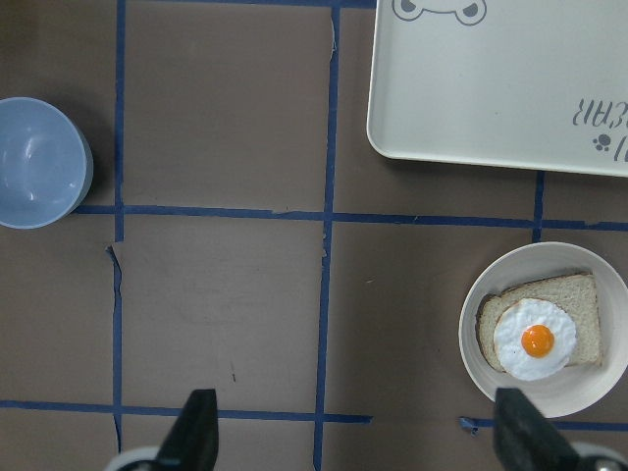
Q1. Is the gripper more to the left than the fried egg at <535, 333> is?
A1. Yes

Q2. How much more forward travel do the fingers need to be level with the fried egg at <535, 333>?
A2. 33.1 cm more.

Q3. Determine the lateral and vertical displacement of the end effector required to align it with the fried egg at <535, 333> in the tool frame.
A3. Move the gripper 22.4 cm to the right and 8.5 cm down.

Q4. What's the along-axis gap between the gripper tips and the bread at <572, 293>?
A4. Around 34.6 cm to go.

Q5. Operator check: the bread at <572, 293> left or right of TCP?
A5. Right, judging by the image.

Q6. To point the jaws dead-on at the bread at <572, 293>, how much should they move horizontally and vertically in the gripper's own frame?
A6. The alignment correction needed for the bread at <572, 293> in the tool frame is 27.0 cm to the right and 4.5 cm down.

